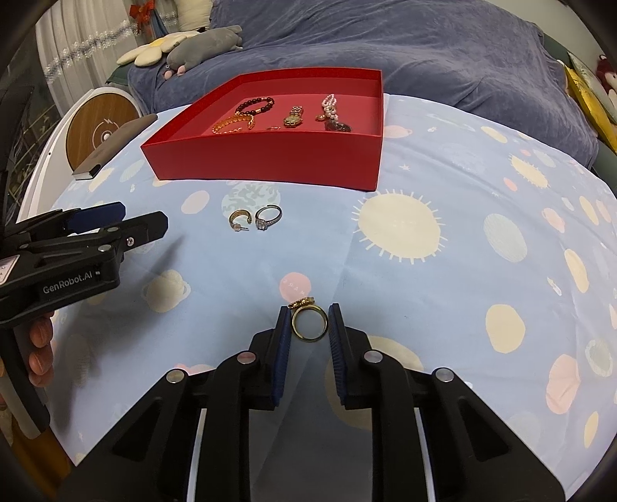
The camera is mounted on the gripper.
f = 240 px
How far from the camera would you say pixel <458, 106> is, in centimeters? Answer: 55.3 cm
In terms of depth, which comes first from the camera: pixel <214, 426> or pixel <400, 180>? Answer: Pixel <214, 426>
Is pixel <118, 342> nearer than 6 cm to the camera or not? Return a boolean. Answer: False
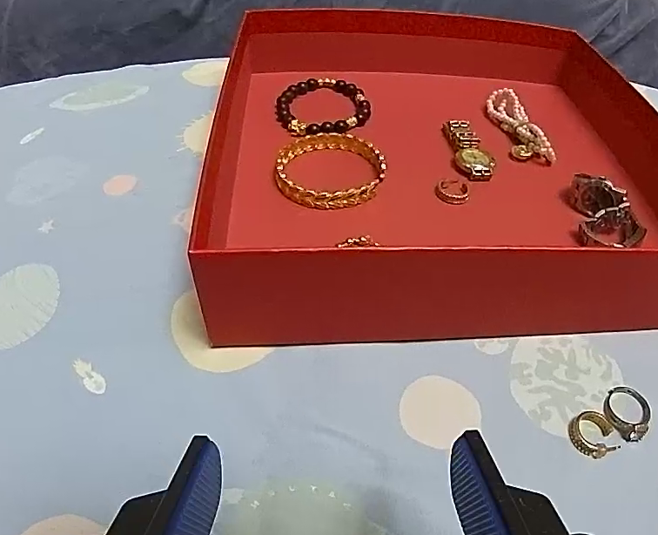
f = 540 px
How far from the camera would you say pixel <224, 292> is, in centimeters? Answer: 17.9 cm
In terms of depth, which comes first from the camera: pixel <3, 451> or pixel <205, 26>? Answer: Pixel <3, 451>
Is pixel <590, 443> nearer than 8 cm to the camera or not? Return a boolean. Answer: False
